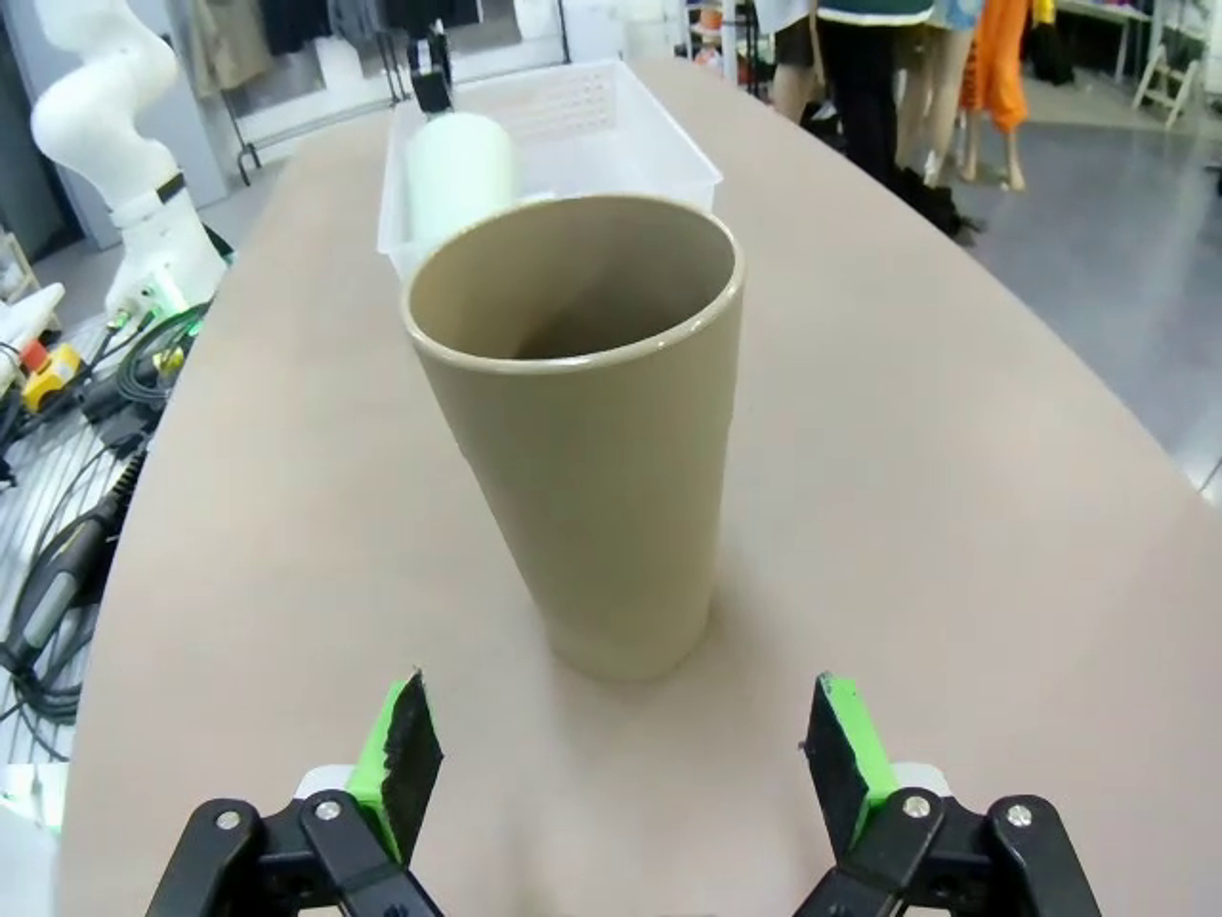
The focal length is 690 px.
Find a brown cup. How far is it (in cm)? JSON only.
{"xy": [583, 442], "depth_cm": 15.1}
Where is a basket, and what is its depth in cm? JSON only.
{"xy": [573, 106], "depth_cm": 58.6}
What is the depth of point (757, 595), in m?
0.28
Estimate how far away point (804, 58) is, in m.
1.88
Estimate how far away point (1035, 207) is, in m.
2.19
